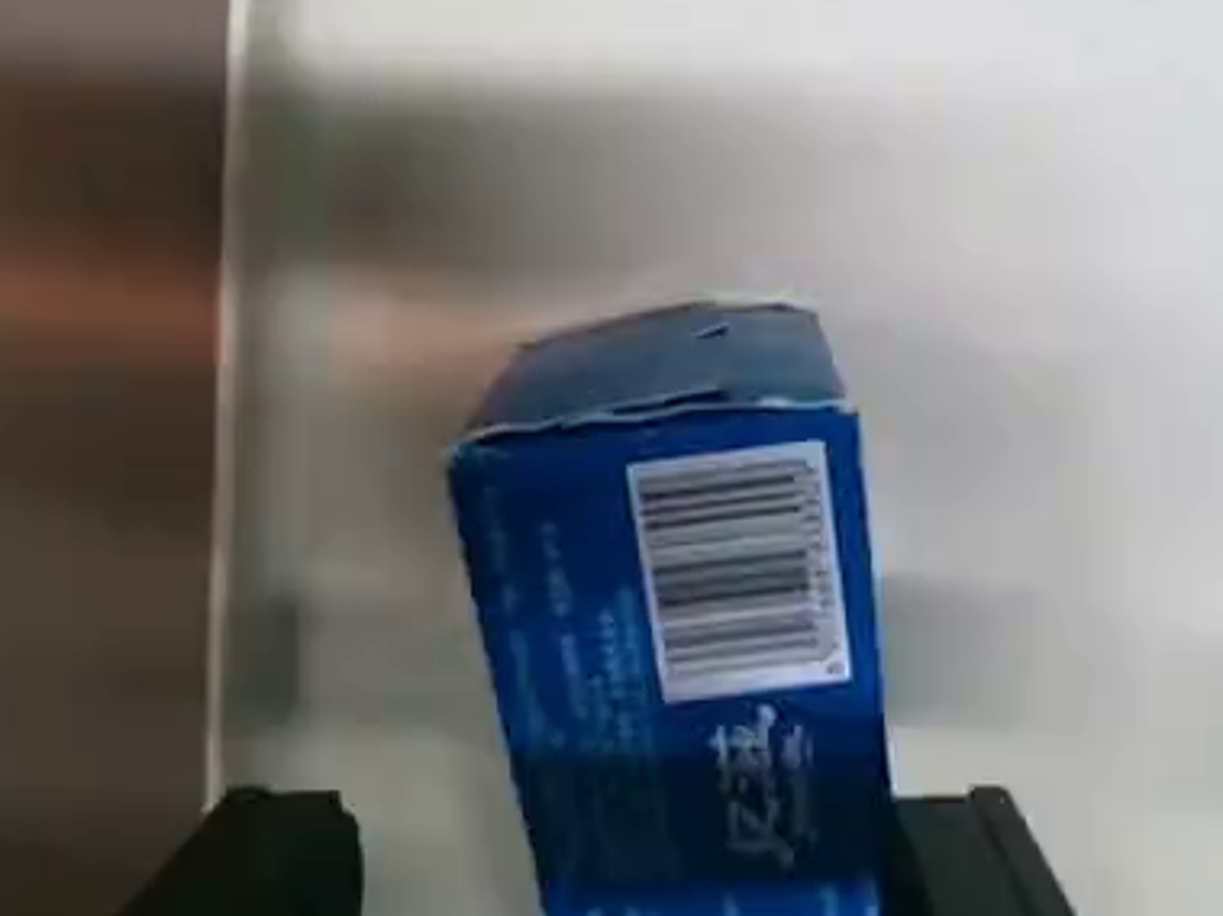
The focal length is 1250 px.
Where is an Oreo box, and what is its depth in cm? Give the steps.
Pixel: (659, 466)
Edge pixels: (513, 776), (882, 737)
Size in pixels = sqrt((882 - 513)^2 + (776 - 737)^2) = 371 px
Physical size ≈ 5.1 cm
Depth = focal length * physical size / size in pixels = 1250 * 5.1 / 371 = 17.2 cm
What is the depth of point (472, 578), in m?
0.17
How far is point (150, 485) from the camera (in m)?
0.23
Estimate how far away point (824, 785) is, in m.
0.17
